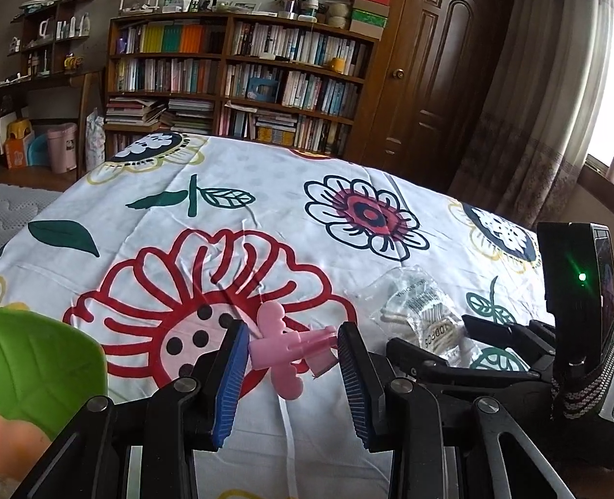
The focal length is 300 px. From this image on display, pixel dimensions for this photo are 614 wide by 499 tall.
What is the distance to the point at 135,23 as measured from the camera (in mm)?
1212

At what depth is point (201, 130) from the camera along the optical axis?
1.617m

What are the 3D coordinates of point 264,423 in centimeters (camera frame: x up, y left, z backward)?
(-9.5, 2.2, -14.2)

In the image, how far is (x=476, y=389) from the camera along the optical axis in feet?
0.382

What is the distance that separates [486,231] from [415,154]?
167.0 cm

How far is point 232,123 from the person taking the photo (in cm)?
161.9

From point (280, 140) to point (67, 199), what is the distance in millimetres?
1568

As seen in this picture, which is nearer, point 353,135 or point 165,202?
point 165,202

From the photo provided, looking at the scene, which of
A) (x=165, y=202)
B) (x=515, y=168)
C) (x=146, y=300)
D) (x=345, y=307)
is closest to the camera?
(x=146, y=300)

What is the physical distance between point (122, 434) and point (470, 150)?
2031 millimetres

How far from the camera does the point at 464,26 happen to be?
4.392 ft

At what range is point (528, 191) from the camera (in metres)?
1.226

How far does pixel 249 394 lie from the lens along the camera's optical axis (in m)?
0.153

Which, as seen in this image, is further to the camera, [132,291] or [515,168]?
[515,168]

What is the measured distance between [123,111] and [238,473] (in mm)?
2025

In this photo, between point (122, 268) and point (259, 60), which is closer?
point (122, 268)

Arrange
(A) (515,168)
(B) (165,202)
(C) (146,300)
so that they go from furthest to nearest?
(A) (515,168), (B) (165,202), (C) (146,300)

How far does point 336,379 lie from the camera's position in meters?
0.173

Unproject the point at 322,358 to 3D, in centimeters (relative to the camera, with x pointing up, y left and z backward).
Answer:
(-4.7, -0.7, -12.4)

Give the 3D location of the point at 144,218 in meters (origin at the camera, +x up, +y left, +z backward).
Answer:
(0.029, 0.149, -0.245)

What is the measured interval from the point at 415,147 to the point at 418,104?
30.0cm

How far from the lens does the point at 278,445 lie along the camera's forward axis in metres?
0.134

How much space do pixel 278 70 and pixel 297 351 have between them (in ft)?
5.612
